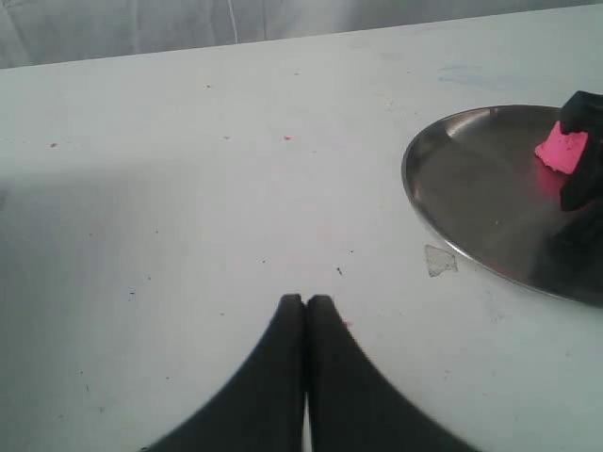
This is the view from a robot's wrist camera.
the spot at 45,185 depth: 41.3 cm.
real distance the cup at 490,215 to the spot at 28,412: Not in the image.
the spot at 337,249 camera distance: 33.6 cm.
